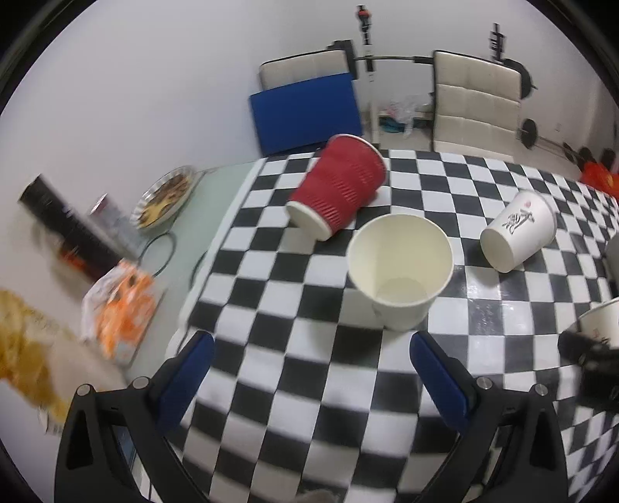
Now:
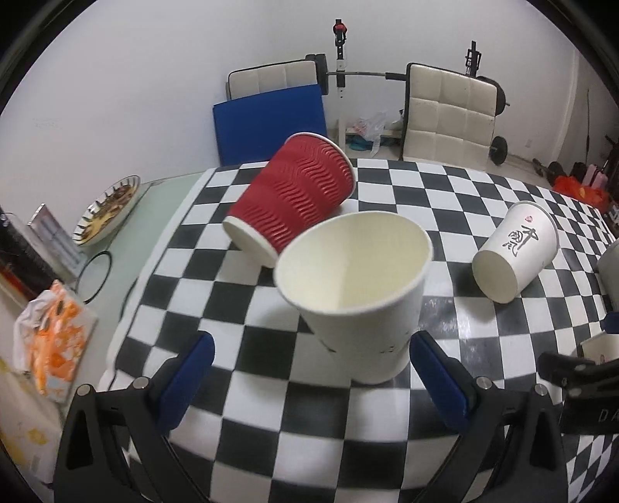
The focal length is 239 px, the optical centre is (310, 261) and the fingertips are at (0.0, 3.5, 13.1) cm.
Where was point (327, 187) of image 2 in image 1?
[366, 179]
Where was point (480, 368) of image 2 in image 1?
[484, 322]
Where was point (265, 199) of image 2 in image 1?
[319, 189]
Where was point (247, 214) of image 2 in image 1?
[306, 199]
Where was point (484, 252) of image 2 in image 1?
[488, 230]
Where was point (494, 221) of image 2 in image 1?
[505, 205]
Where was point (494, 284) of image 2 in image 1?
[497, 257]
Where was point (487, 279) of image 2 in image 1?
[492, 252]
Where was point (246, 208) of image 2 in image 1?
[305, 195]
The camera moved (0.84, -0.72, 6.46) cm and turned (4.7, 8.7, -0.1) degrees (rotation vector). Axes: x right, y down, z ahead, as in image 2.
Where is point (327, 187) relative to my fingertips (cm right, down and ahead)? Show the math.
In image 1: (366, 179)
Lens distortion: too large to triangulate
Estimated depth ≈ 20.8 cm
Right of the camera ≈ 1.5 cm
Down from the camera ≈ -6.7 cm
Offset = (right, down, depth) − fingertips = (1.5, -6.7, 20.8) − (0.0, 3.5, 13.1) = (1.5, -10.2, 7.7) cm
Between the fingers? no
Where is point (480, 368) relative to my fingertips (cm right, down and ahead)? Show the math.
In image 1: (484, 322)
Lens distortion: large, but it has little effect on this depth
With the camera's turn undone = (484, 322) rotated by (-4.7, -8.7, 0.1) degrees = (437, 337)
Disparity in x = 437 − 480 = -43 px
Pixels from centre = 437 − 310 = 127 px
Depth = (focal length × move right − pixels from centre × move ahead) ÷ disparity = (239 × 0.84 − 127 × 6.46) ÷ (-43) = (200.76 − 820.42) ÷ (-43) = -619.66 ÷ (-43) = 14.4 cm
Right of the camera ≈ 14.0 cm
Down from the camera ≈ 8.7 cm
Offset = (right, down, depth) − fingertips = (14.0, 8.7, 14.4) − (0.0, 3.5, 13.1) = (14.0, 5.2, 1.3) cm
Between the fingers? no
